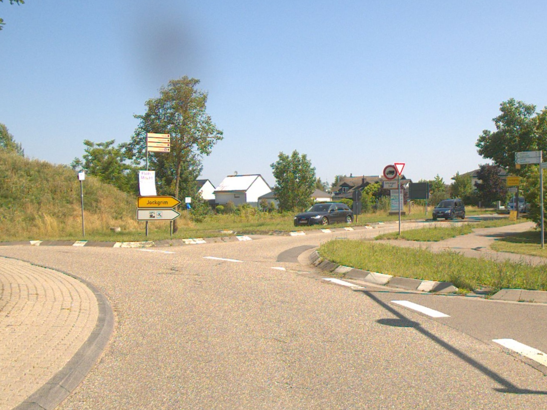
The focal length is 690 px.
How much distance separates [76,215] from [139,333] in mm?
31393

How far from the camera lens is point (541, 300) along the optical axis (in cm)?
1062

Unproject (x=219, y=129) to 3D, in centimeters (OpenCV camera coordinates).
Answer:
(-197, -263, 2523)

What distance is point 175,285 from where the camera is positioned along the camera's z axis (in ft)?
39.6

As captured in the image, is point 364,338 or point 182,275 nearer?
point 364,338

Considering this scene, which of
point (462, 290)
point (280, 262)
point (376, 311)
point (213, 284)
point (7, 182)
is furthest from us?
point (7, 182)

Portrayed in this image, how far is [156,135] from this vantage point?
2431 cm

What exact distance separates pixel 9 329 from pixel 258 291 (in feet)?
15.3

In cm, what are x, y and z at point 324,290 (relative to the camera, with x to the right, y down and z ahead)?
(85, 136, 1146)

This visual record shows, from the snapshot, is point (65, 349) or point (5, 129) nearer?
point (65, 349)

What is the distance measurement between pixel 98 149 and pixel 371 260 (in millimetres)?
52689

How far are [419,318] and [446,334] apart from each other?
0.99 meters

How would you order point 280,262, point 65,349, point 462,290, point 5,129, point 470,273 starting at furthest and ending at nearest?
point 5,129, point 280,262, point 470,273, point 462,290, point 65,349

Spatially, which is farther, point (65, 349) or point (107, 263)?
point (107, 263)

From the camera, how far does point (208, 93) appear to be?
1052 inches

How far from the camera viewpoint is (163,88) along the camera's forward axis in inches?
1020

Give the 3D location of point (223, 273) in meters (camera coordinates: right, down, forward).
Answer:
(-1.03, 1.34, 14.19)

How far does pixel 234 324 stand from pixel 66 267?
746cm

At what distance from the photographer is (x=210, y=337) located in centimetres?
766

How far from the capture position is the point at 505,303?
10.3 meters

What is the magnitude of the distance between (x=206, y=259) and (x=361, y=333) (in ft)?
32.4

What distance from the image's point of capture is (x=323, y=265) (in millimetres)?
16003

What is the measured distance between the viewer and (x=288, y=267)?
16.0 meters
